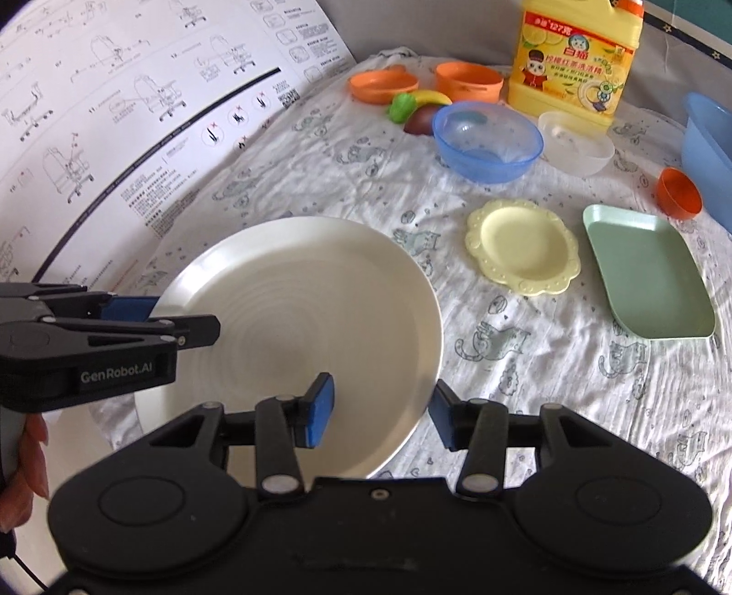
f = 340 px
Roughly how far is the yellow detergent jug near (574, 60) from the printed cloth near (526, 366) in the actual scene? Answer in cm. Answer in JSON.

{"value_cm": 36.3}

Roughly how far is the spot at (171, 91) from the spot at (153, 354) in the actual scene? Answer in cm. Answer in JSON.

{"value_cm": 40.3}

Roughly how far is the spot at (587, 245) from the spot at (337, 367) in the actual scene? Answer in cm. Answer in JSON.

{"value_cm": 23.8}

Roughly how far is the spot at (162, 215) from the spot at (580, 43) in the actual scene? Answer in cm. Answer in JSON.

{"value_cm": 53.1}

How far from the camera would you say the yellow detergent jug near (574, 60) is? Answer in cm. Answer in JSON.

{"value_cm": 27.6}

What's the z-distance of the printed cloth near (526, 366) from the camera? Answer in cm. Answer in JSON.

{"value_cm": 20.6}

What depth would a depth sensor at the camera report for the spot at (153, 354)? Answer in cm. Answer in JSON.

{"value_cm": 11.2}

